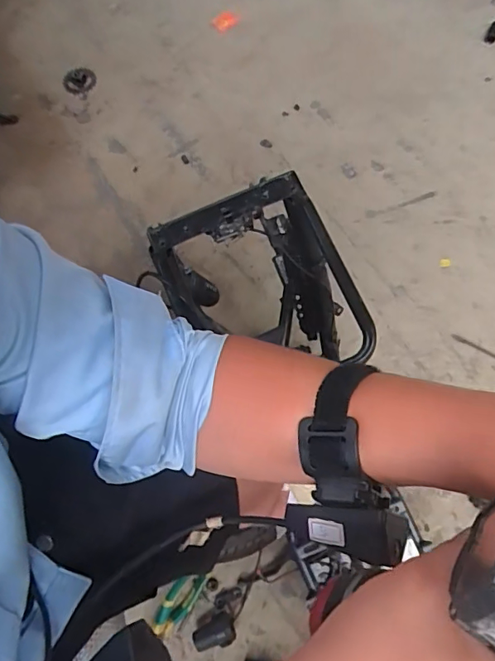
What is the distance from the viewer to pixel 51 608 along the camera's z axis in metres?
0.44

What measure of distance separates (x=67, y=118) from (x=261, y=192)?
82.0cm

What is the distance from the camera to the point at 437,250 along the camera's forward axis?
1.14 m

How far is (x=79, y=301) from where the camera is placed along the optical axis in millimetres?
300

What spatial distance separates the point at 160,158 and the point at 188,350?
3.179 ft

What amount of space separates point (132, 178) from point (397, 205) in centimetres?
62.3

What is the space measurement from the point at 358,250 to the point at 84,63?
0.82 metres

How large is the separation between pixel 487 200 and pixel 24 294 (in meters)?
1.16

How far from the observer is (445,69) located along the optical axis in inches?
50.40

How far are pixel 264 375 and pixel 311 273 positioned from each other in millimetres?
447

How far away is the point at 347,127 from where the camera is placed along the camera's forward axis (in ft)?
4.06

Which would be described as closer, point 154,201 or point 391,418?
point 391,418

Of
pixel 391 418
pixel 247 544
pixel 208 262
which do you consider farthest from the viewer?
pixel 208 262

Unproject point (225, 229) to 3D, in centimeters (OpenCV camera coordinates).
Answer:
(-2.9, -13.4, 66.5)

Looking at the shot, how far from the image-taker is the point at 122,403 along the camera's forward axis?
30.2cm

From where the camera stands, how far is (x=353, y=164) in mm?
1197

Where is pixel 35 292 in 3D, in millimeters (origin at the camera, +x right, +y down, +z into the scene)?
(-119, -21, 282)

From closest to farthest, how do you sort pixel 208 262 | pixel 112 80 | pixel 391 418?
pixel 391 418 → pixel 208 262 → pixel 112 80

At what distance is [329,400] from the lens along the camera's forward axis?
298 mm

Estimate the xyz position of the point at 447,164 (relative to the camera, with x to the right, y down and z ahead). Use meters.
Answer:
(0.484, -0.402, 1.220)

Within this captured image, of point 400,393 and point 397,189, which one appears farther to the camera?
point 397,189

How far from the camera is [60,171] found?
3.893 feet
